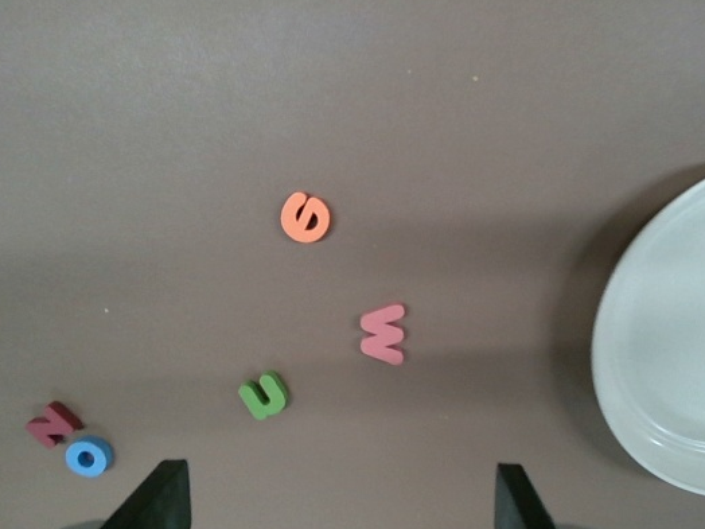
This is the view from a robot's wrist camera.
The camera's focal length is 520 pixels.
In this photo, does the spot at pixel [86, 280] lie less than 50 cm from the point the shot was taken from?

Yes.

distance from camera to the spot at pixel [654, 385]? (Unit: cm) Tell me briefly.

It's 28.8 cm away.

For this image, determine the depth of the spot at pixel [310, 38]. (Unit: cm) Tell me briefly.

About 26.6 cm from the camera.

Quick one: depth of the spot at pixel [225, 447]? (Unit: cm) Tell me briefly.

The depth is 32.3 cm.

